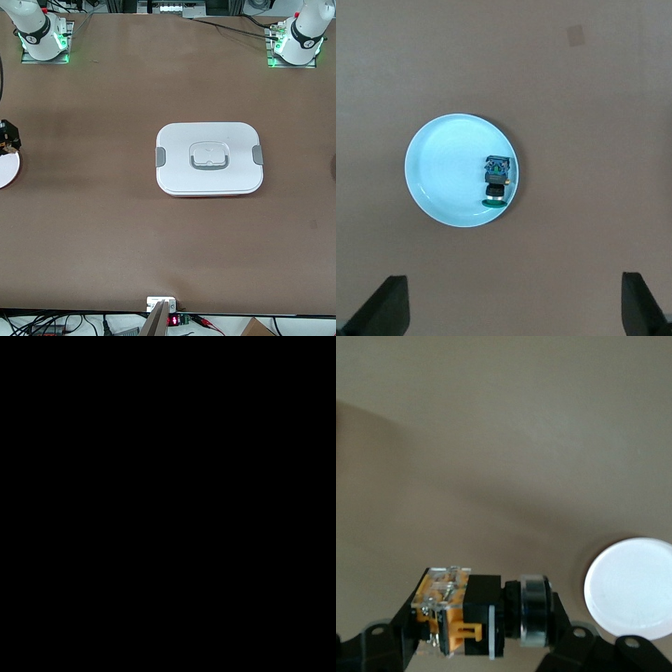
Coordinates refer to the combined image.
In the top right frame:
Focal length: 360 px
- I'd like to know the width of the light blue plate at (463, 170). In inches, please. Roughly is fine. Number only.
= 7
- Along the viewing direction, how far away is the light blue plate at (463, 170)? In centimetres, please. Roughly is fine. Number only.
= 59
